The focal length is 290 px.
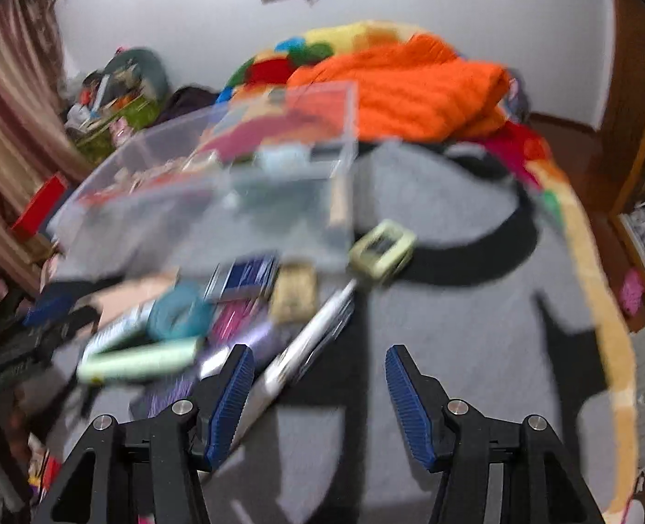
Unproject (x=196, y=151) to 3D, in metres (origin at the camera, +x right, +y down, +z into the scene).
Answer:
(-0.140, -0.125, 0.281)

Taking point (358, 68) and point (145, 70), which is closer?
point (358, 68)

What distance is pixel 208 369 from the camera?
116mm

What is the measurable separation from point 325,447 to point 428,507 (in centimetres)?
5.5

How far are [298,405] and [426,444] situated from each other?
73mm

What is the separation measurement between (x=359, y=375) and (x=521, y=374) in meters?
0.086

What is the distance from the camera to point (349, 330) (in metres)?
0.146

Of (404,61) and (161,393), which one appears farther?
(404,61)

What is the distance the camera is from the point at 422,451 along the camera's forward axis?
0.209 feet

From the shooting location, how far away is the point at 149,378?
138mm

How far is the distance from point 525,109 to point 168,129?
1.796m

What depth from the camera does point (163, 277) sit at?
0.194m

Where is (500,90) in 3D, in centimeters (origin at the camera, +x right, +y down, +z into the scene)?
(32.6, -32.2, 38.0)

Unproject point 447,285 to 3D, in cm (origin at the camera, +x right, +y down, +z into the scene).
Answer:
(7.3, 1.3, 15.5)

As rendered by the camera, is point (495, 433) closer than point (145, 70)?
Yes

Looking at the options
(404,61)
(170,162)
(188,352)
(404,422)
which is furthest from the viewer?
(404,61)

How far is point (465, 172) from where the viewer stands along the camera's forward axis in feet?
0.683

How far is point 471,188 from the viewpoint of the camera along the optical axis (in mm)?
199

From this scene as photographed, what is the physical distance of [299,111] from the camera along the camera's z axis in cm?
24.6

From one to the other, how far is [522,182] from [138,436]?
0.917 feet

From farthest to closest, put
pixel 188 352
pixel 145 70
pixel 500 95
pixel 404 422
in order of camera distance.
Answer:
pixel 145 70 > pixel 500 95 > pixel 188 352 > pixel 404 422

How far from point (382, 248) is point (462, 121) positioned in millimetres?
389

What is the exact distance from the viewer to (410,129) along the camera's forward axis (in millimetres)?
401
